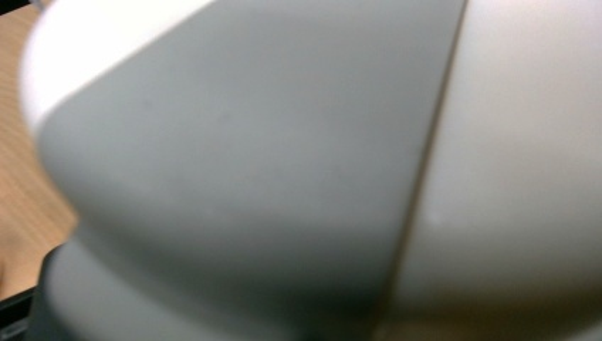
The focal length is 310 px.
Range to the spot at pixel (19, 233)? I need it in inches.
7 in, roughly.

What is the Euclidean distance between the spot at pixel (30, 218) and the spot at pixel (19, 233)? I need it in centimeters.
About 1 cm.

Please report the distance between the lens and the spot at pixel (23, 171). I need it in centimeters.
Somewhere near 22 cm.

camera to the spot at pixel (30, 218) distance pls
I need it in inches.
Estimated at 8 in.

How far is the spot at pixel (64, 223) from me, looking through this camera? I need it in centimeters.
That's 19 cm.

